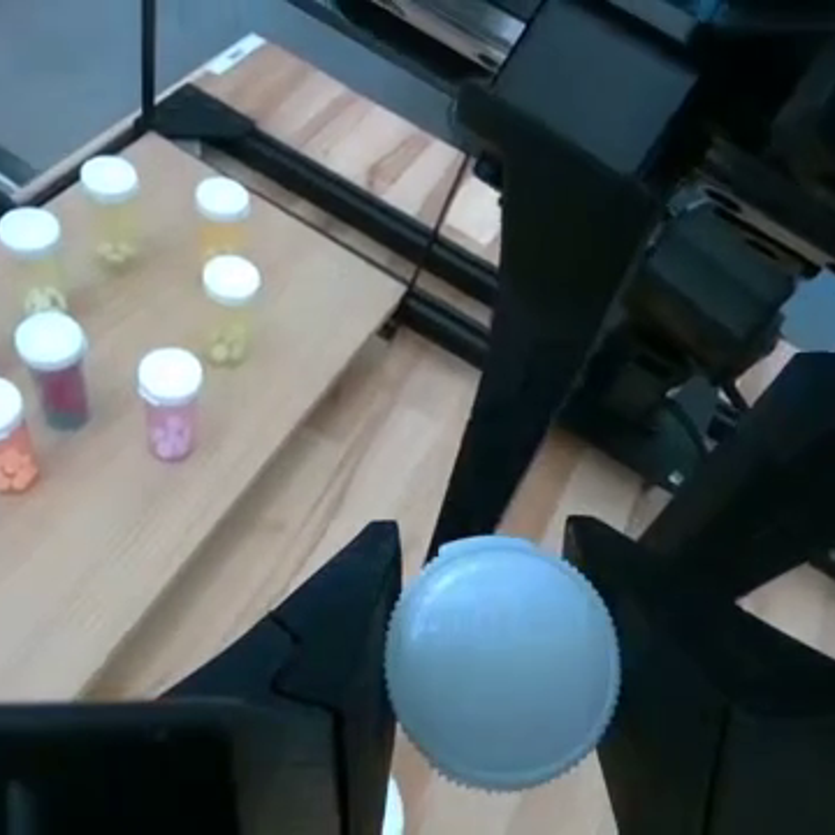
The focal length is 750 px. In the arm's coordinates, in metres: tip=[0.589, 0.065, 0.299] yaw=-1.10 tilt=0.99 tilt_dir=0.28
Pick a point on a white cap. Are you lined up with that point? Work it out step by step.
White cap: pixel (499, 657)
Going straight down, the gripper lands at: (264, 813)
Offset right in the image ≈ -0.005 m, ignoring height (the point only appears right of the landing spot because of the viewpoint)
Offset up in the image ≈ -0.021 m, ignoring height (the point only appears above the landing spot because of the viewpoint)
Image right, in the arm's axes = (cos(yaw), sin(yaw)) = (cos(-1.10), sin(-1.10)) = (0.454, -0.891)
Image up, in the arm's axes = (-sin(yaw), cos(yaw)) = (0.891, 0.454)
Move = offset right × image right + offset up × image up = -0.005 × (0.454, -0.891) + (-0.021) × (0.891, 0.454) = (-0.021, -0.005) m
Target = tip + move = (0.589, 0.065) + (-0.021, -0.005) = (0.568, 0.060) m
Distance to move = √((-0.021)² + (-0.005)²) = 0.022 m
Lined up (within 0.02 m)? 0.022 ≥ 0.02, so no
